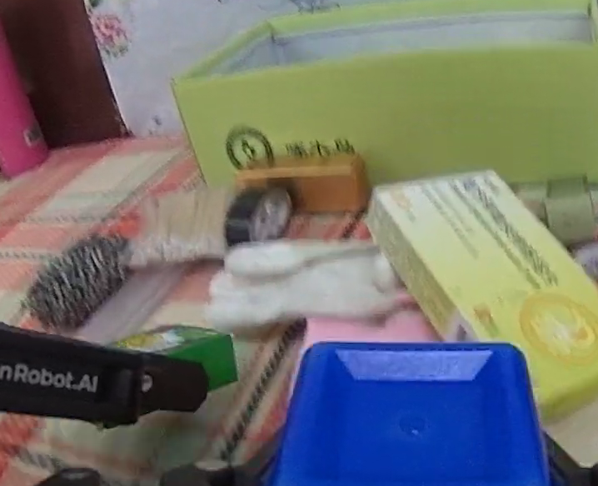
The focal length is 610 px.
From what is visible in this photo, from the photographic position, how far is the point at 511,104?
32.6cm

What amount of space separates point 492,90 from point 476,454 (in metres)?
0.265

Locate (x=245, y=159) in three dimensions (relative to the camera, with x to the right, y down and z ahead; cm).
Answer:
(-3.7, -5.6, 41.9)

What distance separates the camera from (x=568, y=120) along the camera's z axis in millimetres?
317

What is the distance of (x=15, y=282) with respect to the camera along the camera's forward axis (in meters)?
0.422

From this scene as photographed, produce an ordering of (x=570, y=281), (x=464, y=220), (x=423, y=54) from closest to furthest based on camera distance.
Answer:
(x=570, y=281), (x=464, y=220), (x=423, y=54)

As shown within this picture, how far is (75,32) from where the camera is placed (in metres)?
0.614

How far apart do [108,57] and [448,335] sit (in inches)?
20.29

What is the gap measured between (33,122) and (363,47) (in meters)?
0.407

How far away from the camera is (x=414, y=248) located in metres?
0.241

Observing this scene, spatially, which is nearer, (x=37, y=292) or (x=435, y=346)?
(x=435, y=346)

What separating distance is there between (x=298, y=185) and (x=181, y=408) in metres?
0.217

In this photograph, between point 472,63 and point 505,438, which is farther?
point 472,63

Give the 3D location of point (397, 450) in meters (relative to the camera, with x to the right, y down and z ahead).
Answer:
(0.017, 0.038, 0.107)

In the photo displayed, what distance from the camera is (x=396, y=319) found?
0.249m

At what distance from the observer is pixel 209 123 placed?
41.5 cm

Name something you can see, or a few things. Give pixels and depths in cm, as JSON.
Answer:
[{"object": "blue square-lidded container", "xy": [411, 448], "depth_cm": 10.7}]

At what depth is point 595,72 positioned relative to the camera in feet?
0.968
